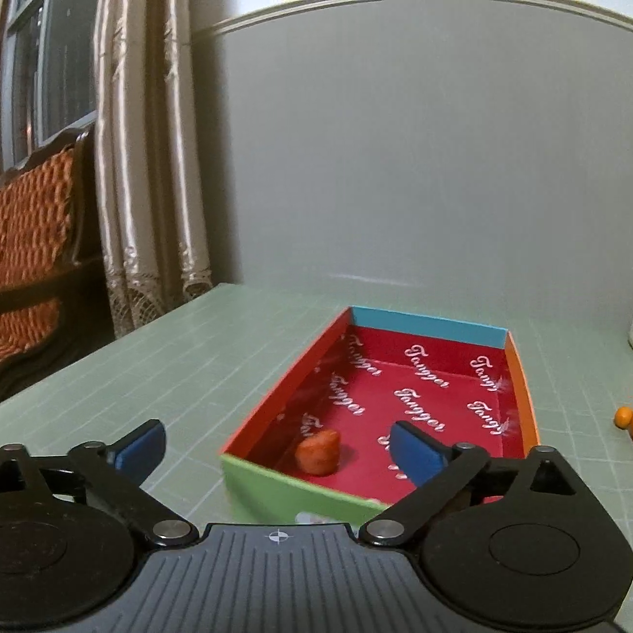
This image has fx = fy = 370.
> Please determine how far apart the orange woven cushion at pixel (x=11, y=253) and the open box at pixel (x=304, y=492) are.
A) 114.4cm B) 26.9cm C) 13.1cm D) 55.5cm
A
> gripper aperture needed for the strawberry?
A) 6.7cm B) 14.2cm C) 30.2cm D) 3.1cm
D
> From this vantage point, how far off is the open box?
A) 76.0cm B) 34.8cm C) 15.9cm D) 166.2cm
C
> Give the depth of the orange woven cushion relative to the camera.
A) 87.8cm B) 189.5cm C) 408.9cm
A
